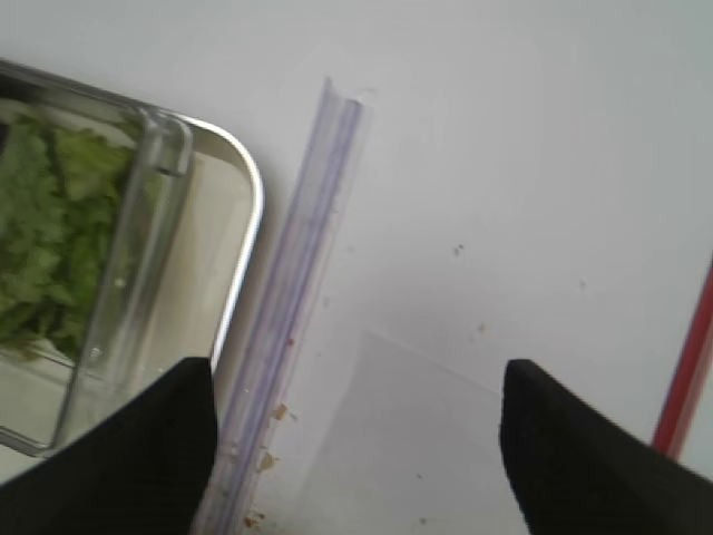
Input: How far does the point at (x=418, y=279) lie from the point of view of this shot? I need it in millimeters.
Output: 237
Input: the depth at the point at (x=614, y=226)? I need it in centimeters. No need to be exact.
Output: 23
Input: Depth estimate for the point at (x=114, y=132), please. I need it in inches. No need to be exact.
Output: 9
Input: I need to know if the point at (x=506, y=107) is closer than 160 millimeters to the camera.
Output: No
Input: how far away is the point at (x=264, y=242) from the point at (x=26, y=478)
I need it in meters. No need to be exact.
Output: 0.17
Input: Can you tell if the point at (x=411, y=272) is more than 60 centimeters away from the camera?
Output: No
